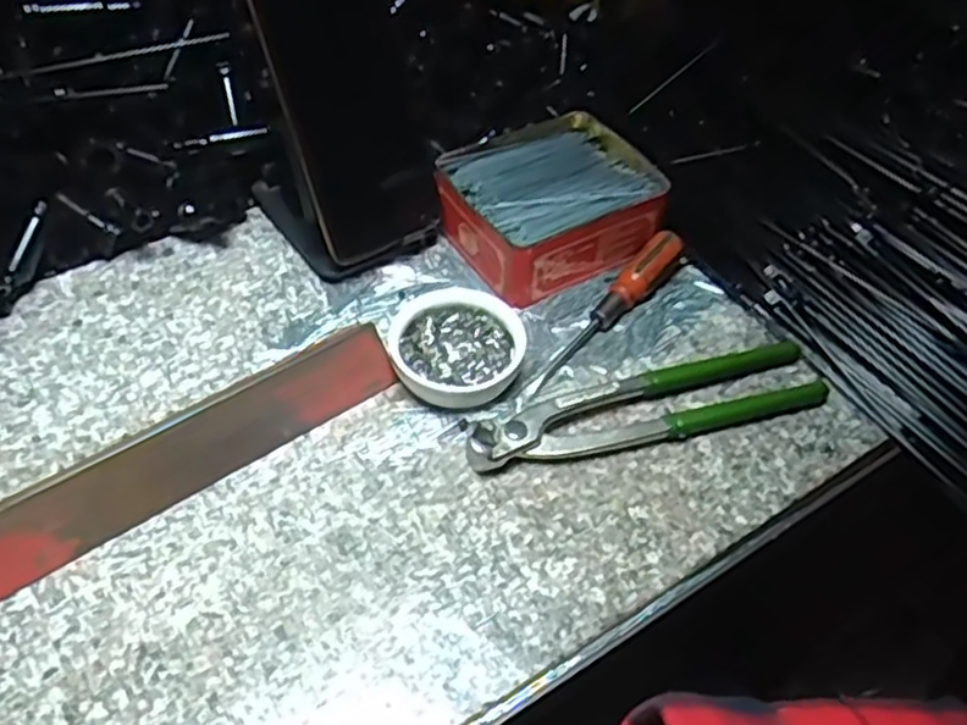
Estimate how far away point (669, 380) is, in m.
0.434
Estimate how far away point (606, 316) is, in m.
0.471
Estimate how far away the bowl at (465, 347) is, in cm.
45.7
